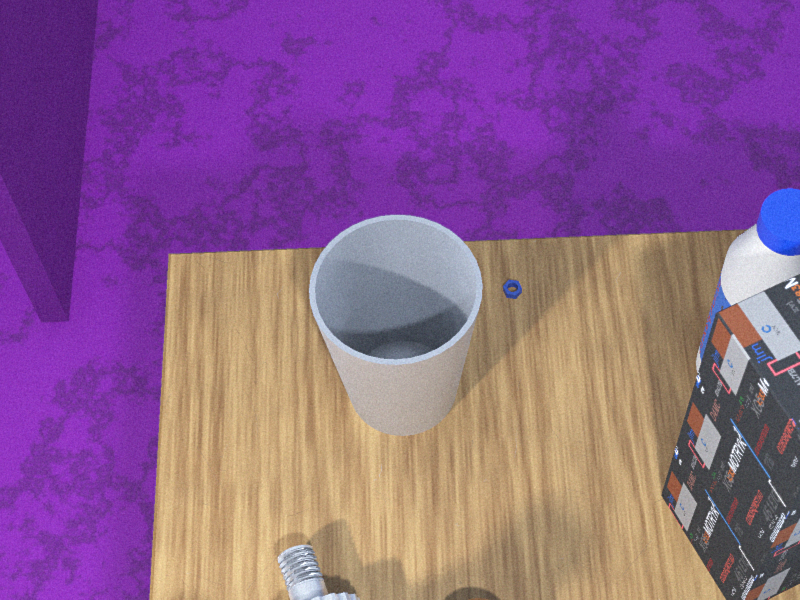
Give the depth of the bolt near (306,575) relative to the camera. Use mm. That's 770 millimeters.
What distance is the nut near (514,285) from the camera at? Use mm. About 885 millimeters.
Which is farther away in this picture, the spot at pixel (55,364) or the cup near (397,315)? the spot at pixel (55,364)
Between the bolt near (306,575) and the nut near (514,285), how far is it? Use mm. That's roughly 220 millimeters.
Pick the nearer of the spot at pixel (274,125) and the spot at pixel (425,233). The nearer one is the spot at pixel (425,233).
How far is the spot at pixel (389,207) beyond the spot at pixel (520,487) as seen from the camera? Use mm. Around 1185 millimeters deeper.
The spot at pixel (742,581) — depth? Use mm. 753 millimeters or so.
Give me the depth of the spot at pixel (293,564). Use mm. It's 776 millimeters away.
